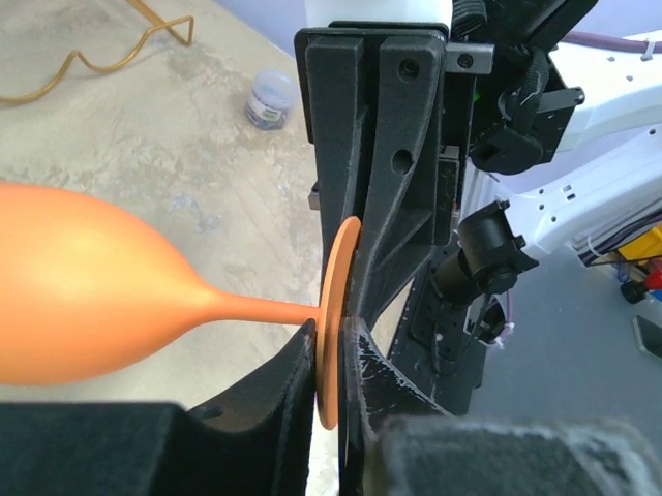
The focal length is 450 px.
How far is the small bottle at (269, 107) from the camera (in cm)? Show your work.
Actual size ~ 7.8 cm
Edge pixels: (262, 129), (282, 71)
Apparent size = sqrt((282 - 262)**2 + (129 - 71)**2) = 61 px
Depth = focal length * actual size / apparent size = 450 * 7.8 / 61 = 57.5 cm
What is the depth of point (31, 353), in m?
0.145
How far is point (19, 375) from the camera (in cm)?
14.9
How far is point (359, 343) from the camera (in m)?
0.121
